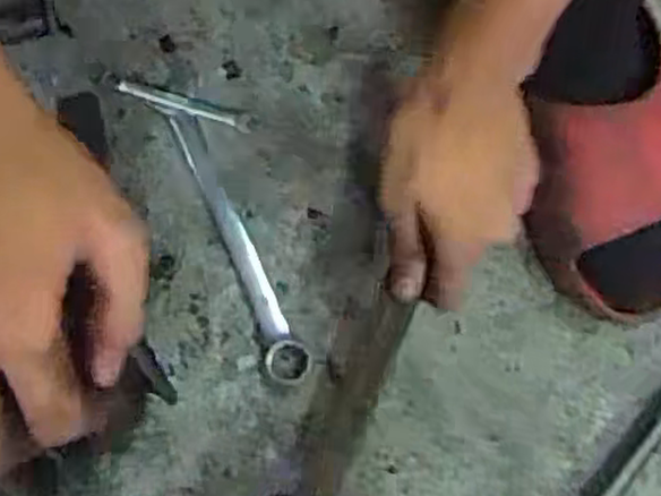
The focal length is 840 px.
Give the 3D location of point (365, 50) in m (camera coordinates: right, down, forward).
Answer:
(0.023, -0.135, 0.575)

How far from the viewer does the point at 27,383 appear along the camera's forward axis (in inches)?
11.18

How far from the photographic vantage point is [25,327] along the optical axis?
0.281 metres

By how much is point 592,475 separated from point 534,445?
38 mm

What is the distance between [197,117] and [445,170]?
0.184 m

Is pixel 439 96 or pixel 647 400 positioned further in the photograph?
pixel 647 400

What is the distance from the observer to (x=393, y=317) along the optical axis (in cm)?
49.8

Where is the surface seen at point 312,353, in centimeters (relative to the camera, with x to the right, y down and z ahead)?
(-1.2, 6.6, 53.7)

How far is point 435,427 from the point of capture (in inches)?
21.60

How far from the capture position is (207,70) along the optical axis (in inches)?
21.90

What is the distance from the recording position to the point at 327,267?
1.811ft

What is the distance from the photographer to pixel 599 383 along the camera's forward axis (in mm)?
560

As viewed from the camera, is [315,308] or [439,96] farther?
[315,308]

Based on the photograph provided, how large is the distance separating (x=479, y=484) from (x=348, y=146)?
0.227 meters

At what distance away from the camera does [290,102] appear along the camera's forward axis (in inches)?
22.20

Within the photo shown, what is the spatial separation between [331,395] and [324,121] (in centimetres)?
17.8

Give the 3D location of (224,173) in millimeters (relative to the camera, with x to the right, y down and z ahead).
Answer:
(-69, -48, 545)

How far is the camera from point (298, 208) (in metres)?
0.554

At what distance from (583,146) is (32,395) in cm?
36.2

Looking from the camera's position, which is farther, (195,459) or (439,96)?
(195,459)

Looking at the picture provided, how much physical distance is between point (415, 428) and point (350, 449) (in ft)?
0.143
